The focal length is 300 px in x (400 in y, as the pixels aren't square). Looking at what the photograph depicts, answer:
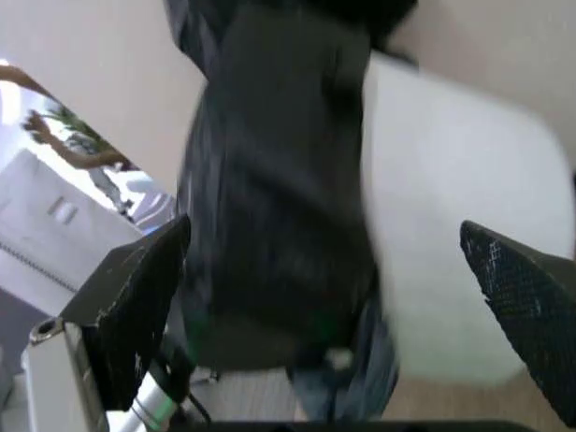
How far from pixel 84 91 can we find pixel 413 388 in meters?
0.862

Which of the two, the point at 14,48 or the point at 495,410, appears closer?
the point at 495,410

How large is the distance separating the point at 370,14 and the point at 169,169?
569mm

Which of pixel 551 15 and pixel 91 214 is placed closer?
pixel 551 15

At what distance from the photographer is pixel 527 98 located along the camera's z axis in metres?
0.462

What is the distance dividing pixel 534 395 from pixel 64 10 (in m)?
0.942

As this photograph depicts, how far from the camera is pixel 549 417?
43.0cm

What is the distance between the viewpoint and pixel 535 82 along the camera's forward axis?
44.6 cm

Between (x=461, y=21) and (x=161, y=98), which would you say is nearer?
(x=461, y=21)

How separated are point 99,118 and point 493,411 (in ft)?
3.019

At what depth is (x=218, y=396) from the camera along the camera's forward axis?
4.381 feet

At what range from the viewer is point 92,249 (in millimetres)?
1199

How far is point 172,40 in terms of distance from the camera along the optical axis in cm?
55.0

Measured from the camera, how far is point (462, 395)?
0.533 m

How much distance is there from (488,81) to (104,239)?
132.9 cm

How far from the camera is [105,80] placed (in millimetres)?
646

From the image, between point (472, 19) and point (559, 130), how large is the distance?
0.699ft

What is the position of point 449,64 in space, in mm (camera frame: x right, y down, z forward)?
(247, -175, 460)

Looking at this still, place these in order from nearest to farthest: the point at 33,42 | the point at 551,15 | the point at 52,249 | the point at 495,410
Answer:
1. the point at 551,15
2. the point at 495,410
3. the point at 33,42
4. the point at 52,249

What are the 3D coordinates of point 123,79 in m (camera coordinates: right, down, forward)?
(-0.345, -0.216, 0.631)

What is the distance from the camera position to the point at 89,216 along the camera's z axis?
1.217 meters

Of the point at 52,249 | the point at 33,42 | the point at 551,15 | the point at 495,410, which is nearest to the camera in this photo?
the point at 551,15

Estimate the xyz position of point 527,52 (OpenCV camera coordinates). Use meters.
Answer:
(0.341, -0.174, 0.426)
